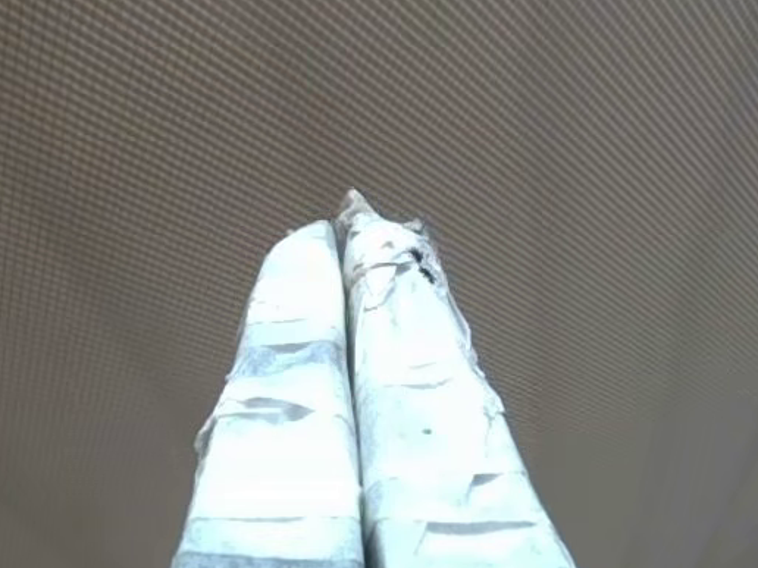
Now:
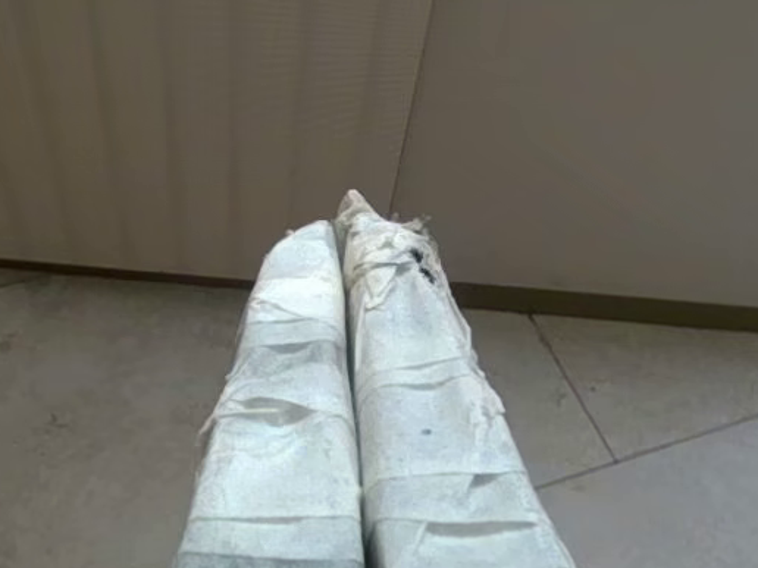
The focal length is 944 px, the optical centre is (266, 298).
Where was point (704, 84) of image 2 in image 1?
out of view
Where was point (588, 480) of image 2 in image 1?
out of view
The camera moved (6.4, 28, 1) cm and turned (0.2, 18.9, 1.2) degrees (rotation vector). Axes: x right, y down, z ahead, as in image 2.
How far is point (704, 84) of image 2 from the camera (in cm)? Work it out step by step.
In image 1: out of view, so can't triangulate
Depth ≈ 62.9 cm
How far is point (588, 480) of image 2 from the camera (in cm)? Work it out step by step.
In image 1: out of view, so can't triangulate
Depth ≈ 81.2 cm
